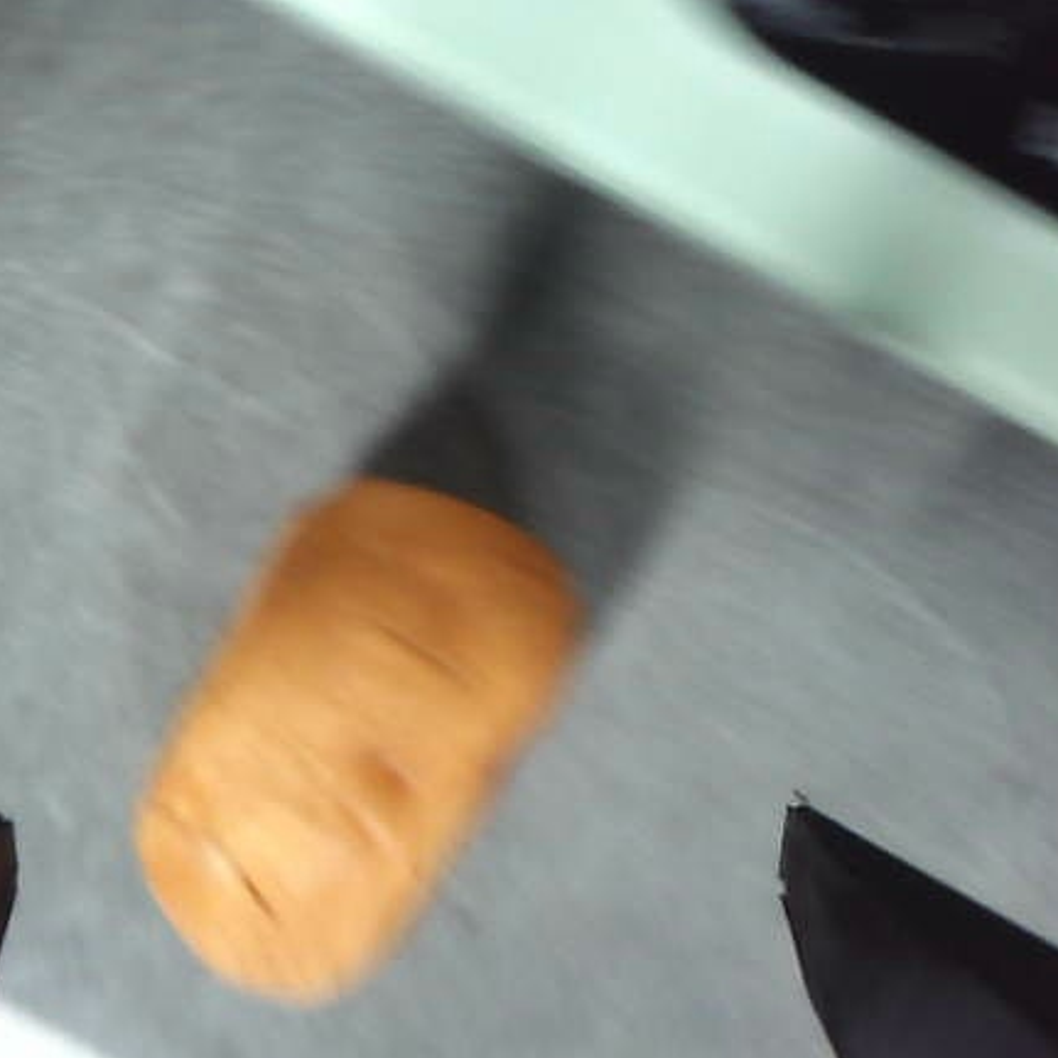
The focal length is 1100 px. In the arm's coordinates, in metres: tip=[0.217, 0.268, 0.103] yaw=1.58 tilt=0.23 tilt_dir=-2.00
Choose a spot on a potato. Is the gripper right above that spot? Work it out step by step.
Potato: pixel (357, 730)
Spot straight below the gripper: (450, 740)
Gap right in the image ≈ -0.013 m
Gap up in the image ≈ 0.000 m
Image right, in the arm's axes = (cos(yaw), sin(yaw)) = (cos(1.58), sin(1.58)) = (-0.009, 1.000)
Image up, in the arm's axes = (-sin(yaw), cos(yaw)) = (-1.000, -0.009)
Move = gap right × image right + gap up × image up = -0.013 × (-0.009, 1.000) + 0.000 × (-1.000, -0.009) = (0.000, -0.013) m
Target = tip + move = (0.217, 0.268) + (0.000, -0.013) = (0.217, 0.255) m
Distance to move = √(0.000² + (-0.013)²) = 0.013 m
Lined up (within 0.02 m)? 0.013 < 0.02, so yes
